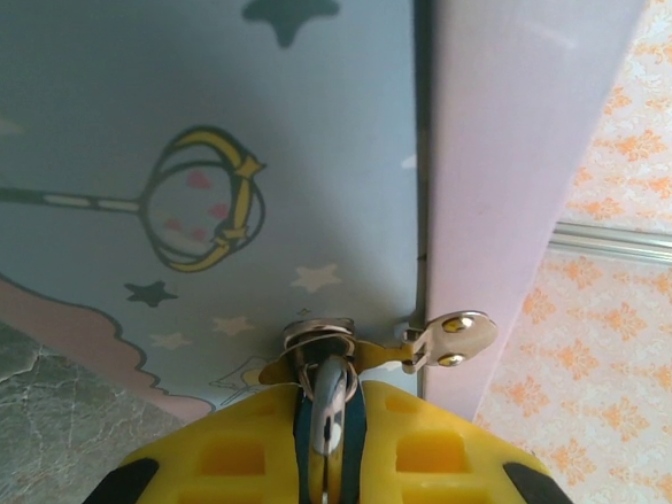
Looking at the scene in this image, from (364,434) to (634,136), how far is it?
62.9 centimetres

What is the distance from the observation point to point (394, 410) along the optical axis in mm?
75

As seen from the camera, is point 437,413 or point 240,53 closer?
point 240,53

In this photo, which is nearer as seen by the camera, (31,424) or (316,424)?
(316,424)

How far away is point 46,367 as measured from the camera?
12.7 cm

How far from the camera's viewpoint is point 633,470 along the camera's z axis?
604mm

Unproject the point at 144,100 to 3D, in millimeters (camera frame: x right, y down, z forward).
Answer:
(-17, -13, 39)

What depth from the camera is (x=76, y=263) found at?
54 mm

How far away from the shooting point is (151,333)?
7.1 centimetres

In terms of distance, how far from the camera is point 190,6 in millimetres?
34

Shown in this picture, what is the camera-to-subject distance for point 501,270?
2.61 inches

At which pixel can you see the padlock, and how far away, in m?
(326, 427), 0.063 m

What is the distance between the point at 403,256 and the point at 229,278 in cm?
2.4

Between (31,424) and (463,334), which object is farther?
(31,424)

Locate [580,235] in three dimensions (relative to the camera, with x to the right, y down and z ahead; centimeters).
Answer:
(39.5, -2.6, 73.7)

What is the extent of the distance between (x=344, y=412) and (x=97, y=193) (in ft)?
0.145

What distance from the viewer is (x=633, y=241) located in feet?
2.340

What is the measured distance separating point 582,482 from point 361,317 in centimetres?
69.0
